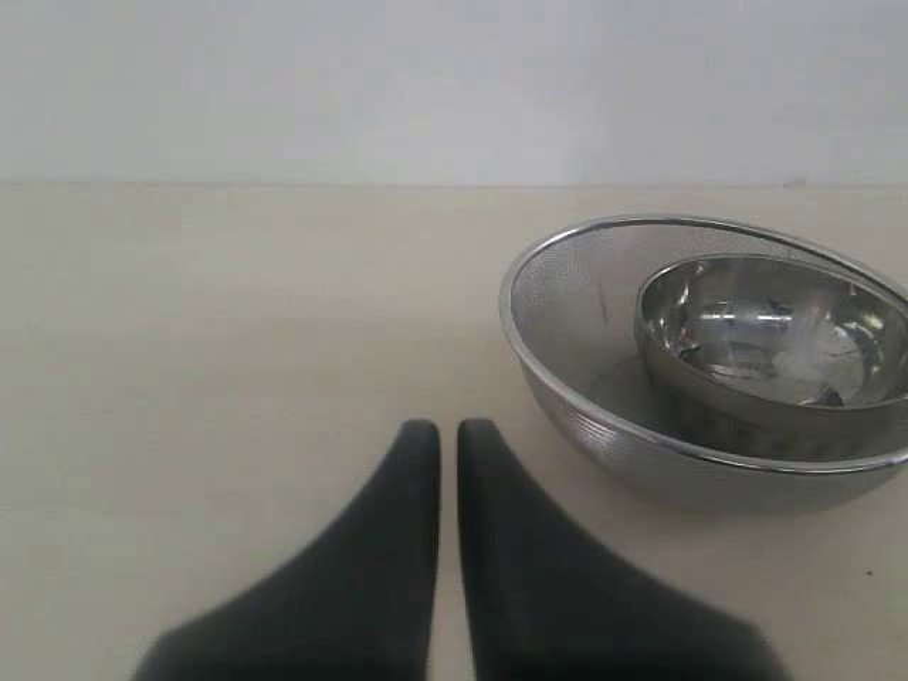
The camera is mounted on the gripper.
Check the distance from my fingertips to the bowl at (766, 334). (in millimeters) Approx. 289 millimeters
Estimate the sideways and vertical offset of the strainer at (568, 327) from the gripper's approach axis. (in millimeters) 63 millimeters right; 72 millimeters down
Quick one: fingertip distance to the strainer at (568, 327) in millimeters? Approx. 272 millimeters
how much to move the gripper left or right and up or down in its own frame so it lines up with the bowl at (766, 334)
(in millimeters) 160 millimeters right; 66 millimeters down
